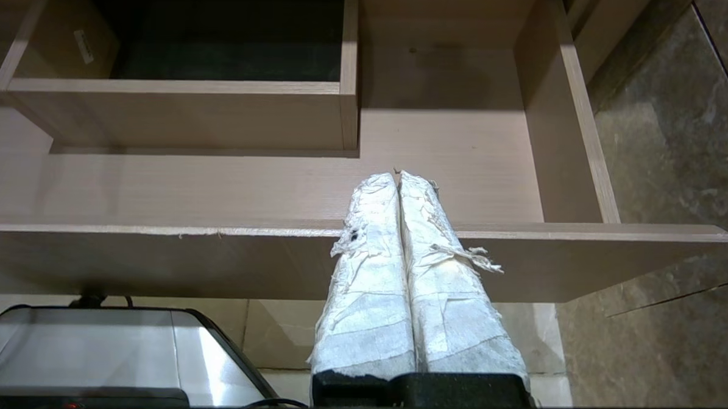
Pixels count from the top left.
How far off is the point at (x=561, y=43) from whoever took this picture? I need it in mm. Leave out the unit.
440

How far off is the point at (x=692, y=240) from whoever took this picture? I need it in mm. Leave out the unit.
276

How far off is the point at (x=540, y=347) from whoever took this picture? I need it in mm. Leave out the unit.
619

